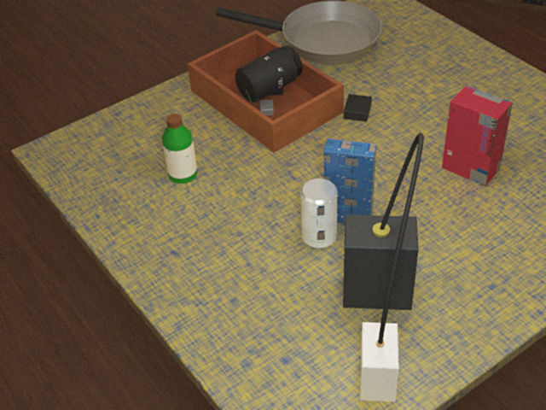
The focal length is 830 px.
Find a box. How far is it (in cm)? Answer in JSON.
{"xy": [351, 175], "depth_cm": 150.2}
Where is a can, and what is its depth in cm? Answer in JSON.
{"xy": [318, 213], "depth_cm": 148.0}
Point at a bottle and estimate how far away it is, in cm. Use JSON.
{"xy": [178, 150], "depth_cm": 163.3}
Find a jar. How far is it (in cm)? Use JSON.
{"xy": [269, 73], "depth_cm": 174.9}
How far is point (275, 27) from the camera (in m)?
2.03
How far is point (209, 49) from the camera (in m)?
3.47
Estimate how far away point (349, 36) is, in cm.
204.8
